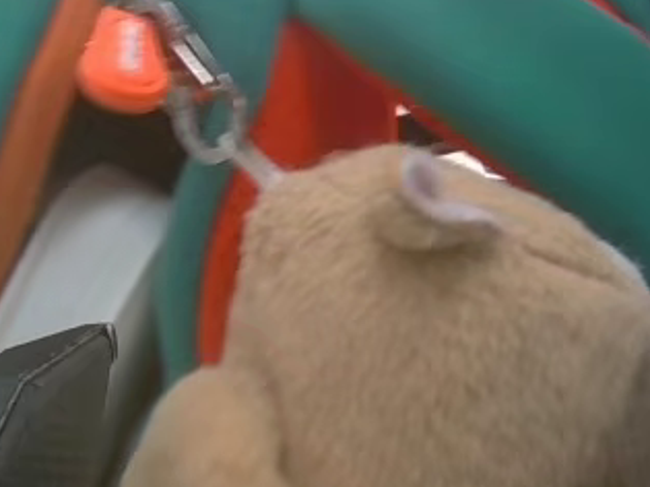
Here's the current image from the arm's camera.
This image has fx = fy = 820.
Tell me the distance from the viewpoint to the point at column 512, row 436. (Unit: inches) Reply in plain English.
Its depth is about 3.7 in.
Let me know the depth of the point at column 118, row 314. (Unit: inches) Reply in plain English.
Its depth is about 5.7 in.
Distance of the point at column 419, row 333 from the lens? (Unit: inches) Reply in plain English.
3.8 in or so.
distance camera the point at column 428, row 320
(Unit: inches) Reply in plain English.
3.8 in.
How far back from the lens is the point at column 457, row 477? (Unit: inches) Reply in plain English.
Looks like 3.7 in.
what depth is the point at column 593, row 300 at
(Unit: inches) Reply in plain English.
Roughly 3.8 in.
